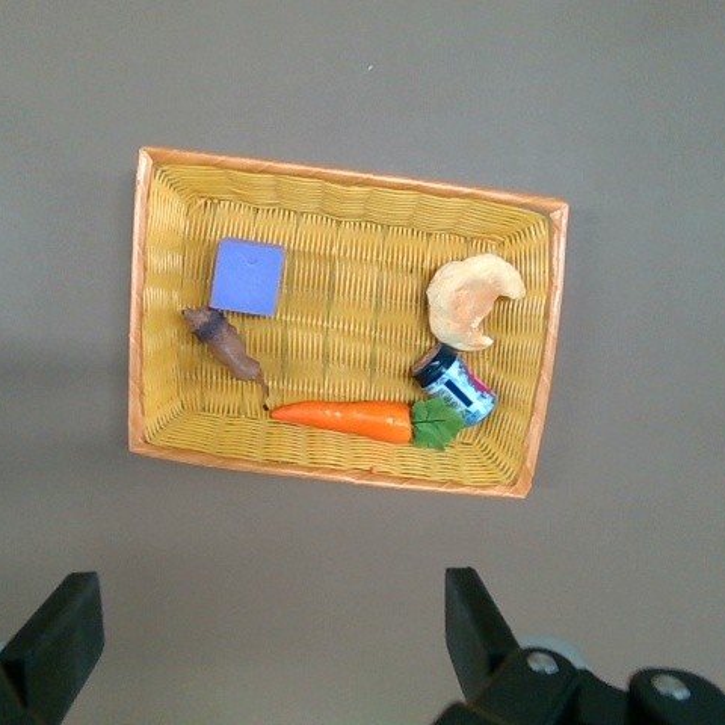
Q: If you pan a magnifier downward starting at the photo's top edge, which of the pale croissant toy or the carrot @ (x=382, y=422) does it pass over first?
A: the pale croissant toy
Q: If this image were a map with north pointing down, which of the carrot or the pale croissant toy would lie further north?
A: the carrot
